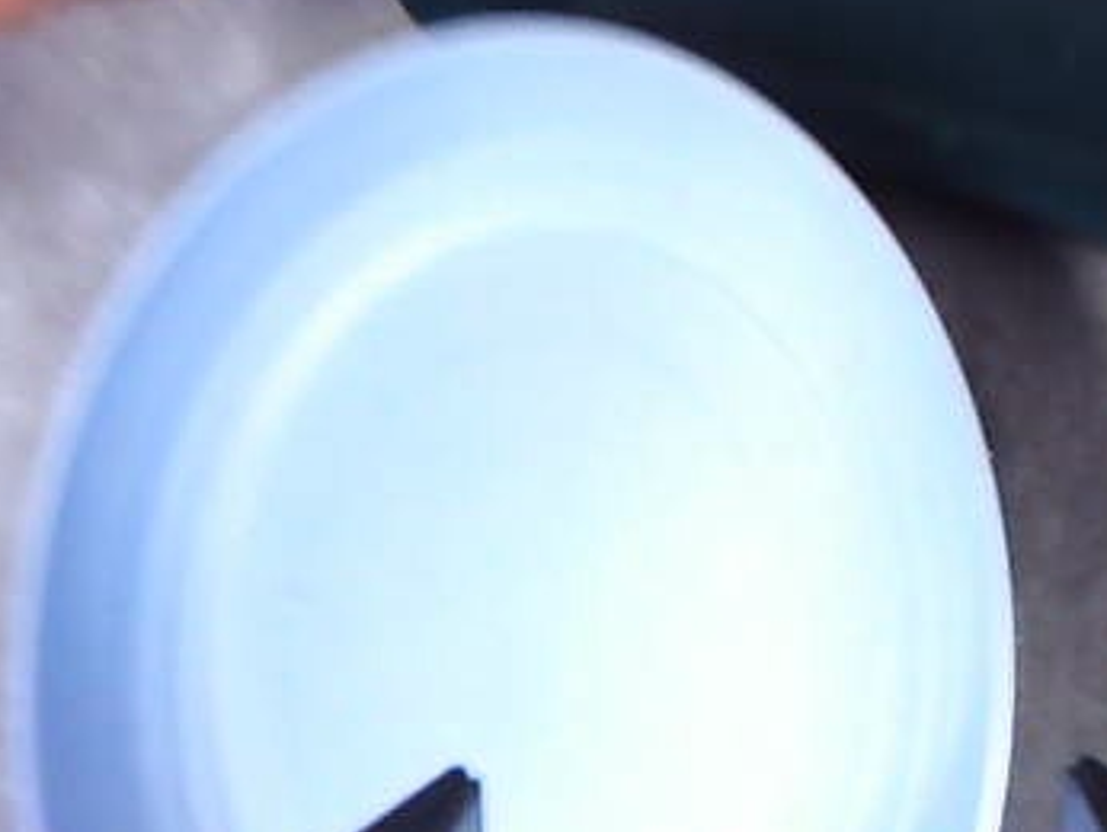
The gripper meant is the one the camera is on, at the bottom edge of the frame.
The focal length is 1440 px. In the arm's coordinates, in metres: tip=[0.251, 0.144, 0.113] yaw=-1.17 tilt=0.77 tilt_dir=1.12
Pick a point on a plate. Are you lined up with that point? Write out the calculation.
Plate: pixel (519, 593)
Going straight down, the gripper lands at: (1035, 790)
Gap right in the picture ≈ -0.101 m
Gap up in the picture ≈ 0.029 m
Picture right, in the arm's axes = (cos(yaw), sin(yaw)) = (cos(-1.17), sin(-1.17)) = (0.390, -0.921)
Picture up, in the arm's axes = (-sin(yaw), cos(yaw)) = (0.921, 0.390)
Move = gap right × picture right + gap up × picture up = -0.101 × (0.390, -0.921) + 0.029 × (0.921, 0.390) = (-0.013, 0.104) m
Target = tip + move = (0.251, 0.144) + (-0.013, 0.104) = (0.238, 0.248) m
Distance to move = √((-0.013)² + 0.104²) = 0.105 m
Lined up (within 0.02 m)? 0.105 ≥ 0.02, so no
